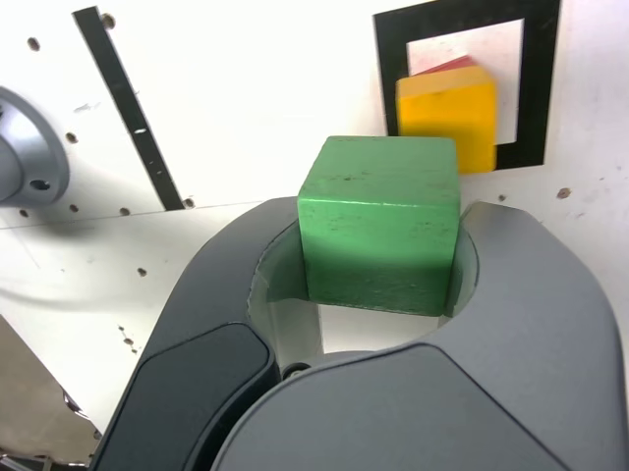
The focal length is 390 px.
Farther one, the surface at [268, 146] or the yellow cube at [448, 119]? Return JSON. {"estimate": "surface at [268, 146]"}
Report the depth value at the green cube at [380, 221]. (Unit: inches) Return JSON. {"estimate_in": 4}
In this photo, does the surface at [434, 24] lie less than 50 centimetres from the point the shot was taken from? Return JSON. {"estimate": true}
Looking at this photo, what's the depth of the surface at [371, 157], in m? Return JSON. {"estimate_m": 0.11}
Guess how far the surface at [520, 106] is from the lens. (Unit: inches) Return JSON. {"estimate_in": 9}
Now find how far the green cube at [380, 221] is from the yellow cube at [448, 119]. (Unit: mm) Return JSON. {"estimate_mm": 97}
